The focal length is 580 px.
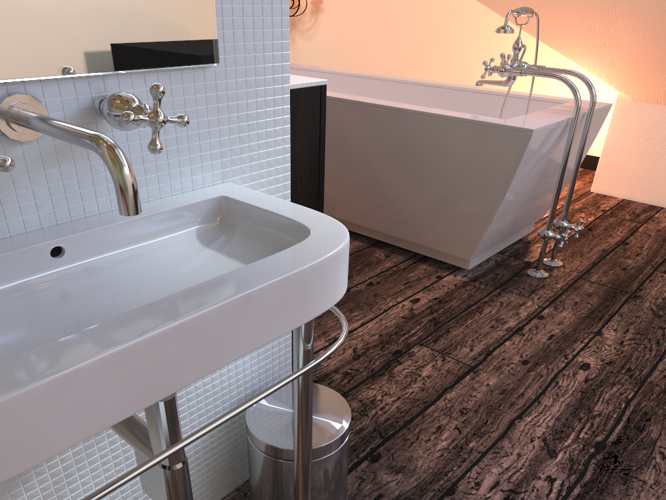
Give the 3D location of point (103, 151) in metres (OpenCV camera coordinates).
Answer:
(-0.23, -0.12, 0.58)

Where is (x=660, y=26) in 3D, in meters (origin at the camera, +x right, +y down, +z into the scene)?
(1.58, -1.19, 2.77)

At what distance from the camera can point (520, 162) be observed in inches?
79.4

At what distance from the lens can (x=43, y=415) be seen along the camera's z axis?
490 mm

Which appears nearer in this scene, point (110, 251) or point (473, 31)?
point (110, 251)

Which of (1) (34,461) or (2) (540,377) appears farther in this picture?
(2) (540,377)

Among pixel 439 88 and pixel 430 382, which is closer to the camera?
pixel 430 382

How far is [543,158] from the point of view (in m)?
2.18

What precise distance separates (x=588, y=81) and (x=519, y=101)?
0.48 metres

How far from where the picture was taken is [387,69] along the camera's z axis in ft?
15.9

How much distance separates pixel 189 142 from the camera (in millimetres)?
909

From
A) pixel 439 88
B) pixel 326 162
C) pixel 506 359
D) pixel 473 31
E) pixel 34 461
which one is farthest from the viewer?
pixel 473 31

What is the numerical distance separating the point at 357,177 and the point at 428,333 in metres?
0.86

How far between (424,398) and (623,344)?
0.79 metres

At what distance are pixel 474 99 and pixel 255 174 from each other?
206 cm

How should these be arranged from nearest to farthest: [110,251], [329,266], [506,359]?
[329,266], [110,251], [506,359]

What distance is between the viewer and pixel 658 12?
8.92 ft

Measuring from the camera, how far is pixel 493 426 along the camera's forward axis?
5.22 feet

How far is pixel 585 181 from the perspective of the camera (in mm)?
3754

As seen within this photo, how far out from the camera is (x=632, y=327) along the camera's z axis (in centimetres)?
208

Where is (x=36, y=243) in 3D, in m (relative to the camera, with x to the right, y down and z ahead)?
(-0.38, -0.04, 0.73)

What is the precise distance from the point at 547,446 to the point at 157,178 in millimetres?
1214

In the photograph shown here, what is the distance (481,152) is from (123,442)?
1588 millimetres
